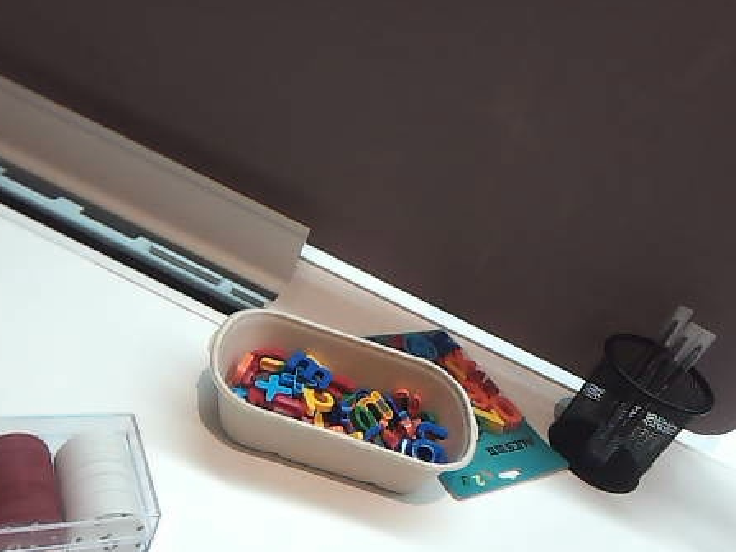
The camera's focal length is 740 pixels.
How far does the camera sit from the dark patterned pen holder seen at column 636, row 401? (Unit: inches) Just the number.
22.2
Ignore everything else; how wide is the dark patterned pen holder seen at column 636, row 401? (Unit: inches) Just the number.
3.0
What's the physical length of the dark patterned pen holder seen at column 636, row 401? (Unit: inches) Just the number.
4.5
